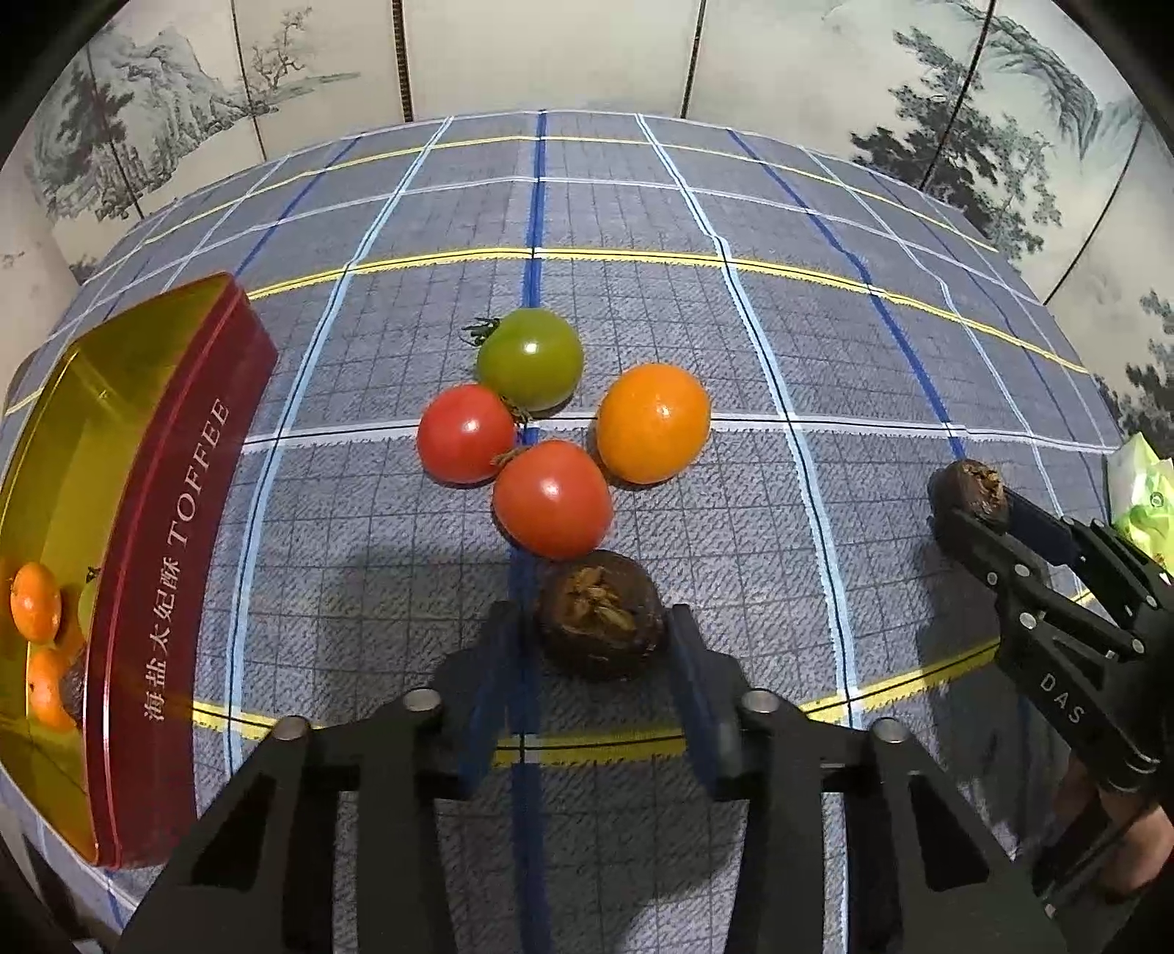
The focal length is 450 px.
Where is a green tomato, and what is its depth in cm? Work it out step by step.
Pixel: (530, 358)
Opposite edges: (473, 377), (583, 349)
Size in the image = √((583 - 473)² + (377 - 349)²) = 114 px
Actual size ≈ 3.7 cm
Depth = focal length · actual size / size in the image = 450 · 3.7 / 114 = 14.6 cm
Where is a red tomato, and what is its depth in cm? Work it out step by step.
Pixel: (552, 497)
Opposite edges: (496, 523), (605, 482)
Size in the image = √((605 - 496)² + (523 - 482)²) = 116 px
Actual size ≈ 3.2 cm
Depth = focal length · actual size / size in the image = 450 · 3.2 / 116 = 12.4 cm
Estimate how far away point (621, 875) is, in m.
0.093
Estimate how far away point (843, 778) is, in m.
0.060
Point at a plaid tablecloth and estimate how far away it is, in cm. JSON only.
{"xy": [661, 221], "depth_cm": 23.5}
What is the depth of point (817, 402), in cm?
17.5
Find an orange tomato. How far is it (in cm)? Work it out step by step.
Pixel: (654, 423)
Opposite edges: (653, 363), (653, 483)
Size in the image = 483 - 363 = 120 px
Actual size ≈ 3.7 cm
Depth = focal length · actual size / size in the image = 450 · 3.7 / 120 = 13.9 cm
